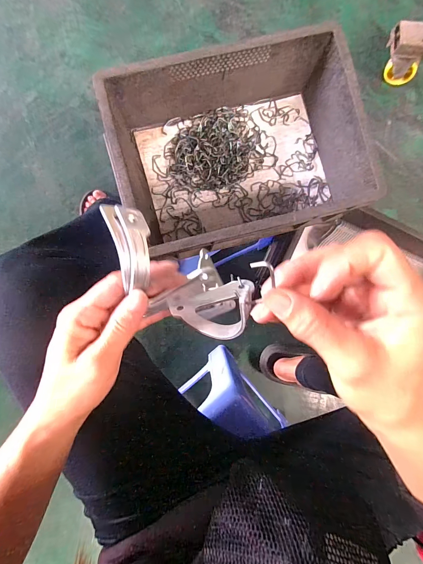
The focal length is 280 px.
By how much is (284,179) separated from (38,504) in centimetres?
51.1

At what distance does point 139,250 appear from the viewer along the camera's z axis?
7.18 inches

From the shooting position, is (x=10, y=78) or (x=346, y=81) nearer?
(x=346, y=81)

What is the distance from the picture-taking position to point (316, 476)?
1.131ft

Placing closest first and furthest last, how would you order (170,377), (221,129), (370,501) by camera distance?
1. (370,501)
2. (221,129)
3. (170,377)

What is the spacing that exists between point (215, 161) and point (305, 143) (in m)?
0.162

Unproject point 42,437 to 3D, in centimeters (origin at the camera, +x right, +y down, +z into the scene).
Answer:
(-11.6, 10.6, 19.5)

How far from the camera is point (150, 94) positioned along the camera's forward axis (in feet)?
1.301

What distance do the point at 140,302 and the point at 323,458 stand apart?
0.320 metres

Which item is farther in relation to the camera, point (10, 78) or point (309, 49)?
point (10, 78)

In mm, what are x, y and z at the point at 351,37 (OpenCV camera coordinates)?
(362, -631, 726)

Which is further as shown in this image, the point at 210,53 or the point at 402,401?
the point at 210,53

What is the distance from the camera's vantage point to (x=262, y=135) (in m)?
0.479

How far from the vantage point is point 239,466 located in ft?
1.246

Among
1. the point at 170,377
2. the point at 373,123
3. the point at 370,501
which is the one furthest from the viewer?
the point at 373,123

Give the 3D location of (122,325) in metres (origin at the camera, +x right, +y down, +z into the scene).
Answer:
(-0.060, 0.029, 0.191)

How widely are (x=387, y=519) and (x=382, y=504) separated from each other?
0.012 m

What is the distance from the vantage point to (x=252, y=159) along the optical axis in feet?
1.566

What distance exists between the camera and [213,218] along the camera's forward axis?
47.1 cm

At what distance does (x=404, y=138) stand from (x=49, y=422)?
99.9 cm

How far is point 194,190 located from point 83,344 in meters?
0.347

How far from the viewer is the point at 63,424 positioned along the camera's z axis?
0.195m

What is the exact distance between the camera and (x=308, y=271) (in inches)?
6.03
